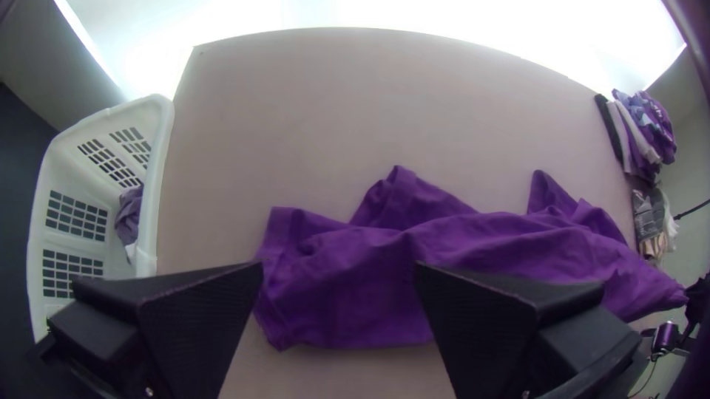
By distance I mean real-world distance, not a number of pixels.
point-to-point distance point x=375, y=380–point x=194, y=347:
210 mm
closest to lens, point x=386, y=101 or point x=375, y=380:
point x=375, y=380
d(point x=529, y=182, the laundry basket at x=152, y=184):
468 mm
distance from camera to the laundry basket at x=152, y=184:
240 mm
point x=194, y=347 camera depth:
57 mm
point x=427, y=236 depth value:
191 mm
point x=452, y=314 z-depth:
73 mm
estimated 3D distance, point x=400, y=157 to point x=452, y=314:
214 mm
